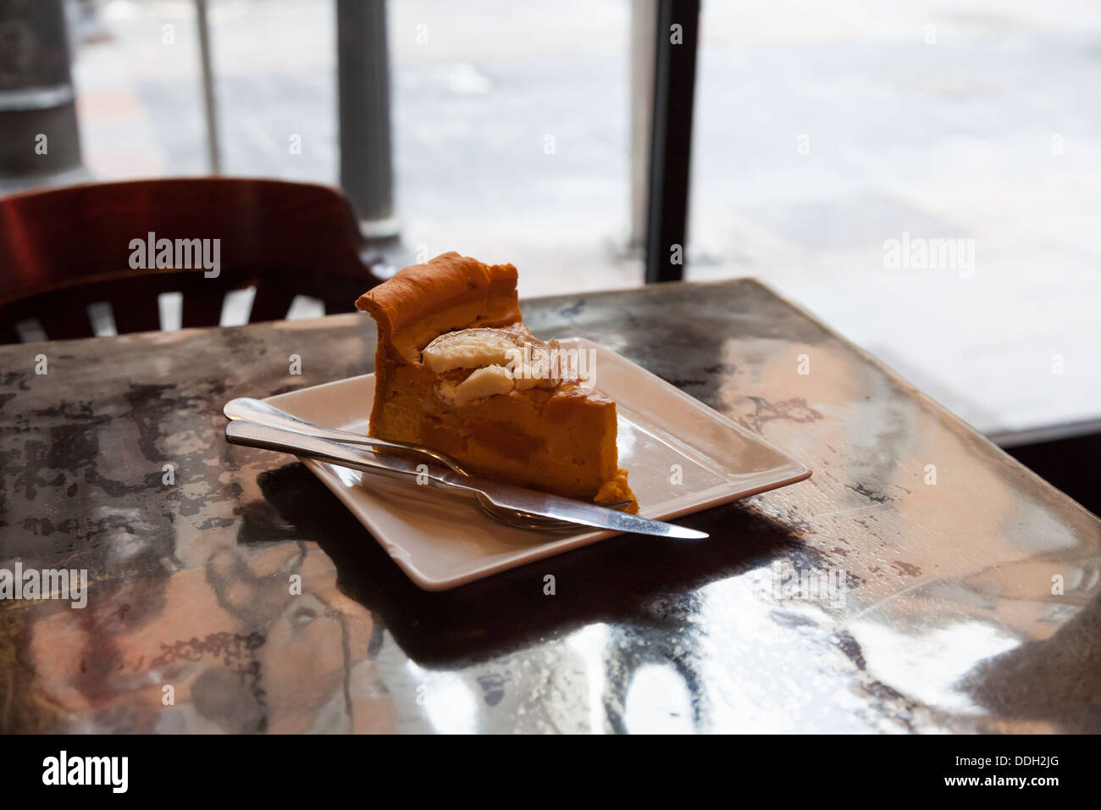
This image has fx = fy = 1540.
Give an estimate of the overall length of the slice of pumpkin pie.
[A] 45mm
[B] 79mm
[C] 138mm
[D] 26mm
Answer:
[C]
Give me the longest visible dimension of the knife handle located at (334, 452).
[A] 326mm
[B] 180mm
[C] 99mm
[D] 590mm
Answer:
[C]
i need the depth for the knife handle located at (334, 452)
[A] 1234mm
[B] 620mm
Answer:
[B]
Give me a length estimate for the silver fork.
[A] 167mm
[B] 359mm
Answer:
[A]
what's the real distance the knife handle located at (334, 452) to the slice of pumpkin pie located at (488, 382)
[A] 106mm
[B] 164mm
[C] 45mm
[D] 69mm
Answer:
[D]
